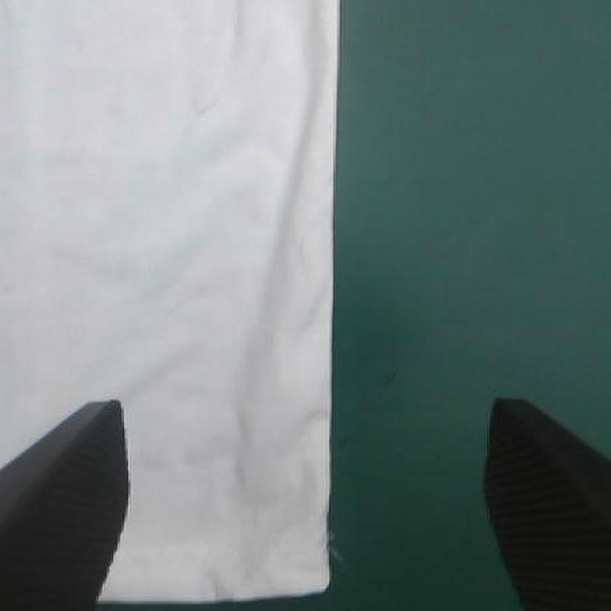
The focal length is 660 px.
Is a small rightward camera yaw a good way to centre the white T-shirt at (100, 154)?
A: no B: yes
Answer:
A: no
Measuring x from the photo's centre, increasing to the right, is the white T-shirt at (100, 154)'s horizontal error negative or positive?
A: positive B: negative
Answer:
B: negative
